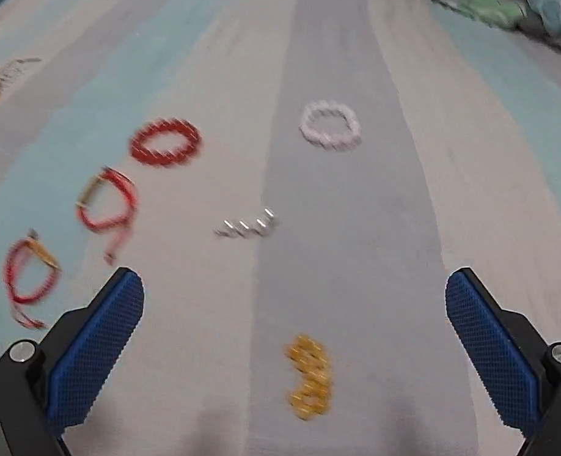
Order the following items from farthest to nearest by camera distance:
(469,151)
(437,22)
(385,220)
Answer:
(437,22), (469,151), (385,220)

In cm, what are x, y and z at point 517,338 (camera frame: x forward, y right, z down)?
(7.5, 5.6, 2.9)

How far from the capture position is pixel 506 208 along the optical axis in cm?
30.5

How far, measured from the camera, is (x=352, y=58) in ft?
1.61

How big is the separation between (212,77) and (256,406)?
400 mm

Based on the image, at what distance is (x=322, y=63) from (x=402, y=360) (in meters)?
0.41

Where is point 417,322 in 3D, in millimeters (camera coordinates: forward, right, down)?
(251, 96, 70)

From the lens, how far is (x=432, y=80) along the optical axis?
45.1 centimetres

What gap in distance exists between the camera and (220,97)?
0.43m

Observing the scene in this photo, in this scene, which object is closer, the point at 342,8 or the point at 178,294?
the point at 178,294

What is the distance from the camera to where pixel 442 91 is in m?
0.43

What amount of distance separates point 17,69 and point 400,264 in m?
0.71

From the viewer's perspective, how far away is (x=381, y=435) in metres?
0.20

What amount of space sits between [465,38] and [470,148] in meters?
0.35

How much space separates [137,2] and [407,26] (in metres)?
0.60

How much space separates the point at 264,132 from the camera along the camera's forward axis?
38.0 centimetres

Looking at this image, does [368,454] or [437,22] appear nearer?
[368,454]

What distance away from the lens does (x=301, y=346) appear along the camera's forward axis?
0.799ft

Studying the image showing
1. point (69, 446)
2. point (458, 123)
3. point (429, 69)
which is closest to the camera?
point (69, 446)

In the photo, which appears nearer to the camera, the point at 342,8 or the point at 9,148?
the point at 9,148

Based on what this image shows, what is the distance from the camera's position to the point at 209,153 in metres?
0.36

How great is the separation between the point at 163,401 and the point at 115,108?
0.35 m

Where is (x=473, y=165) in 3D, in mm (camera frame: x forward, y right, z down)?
(340, 194, -57)
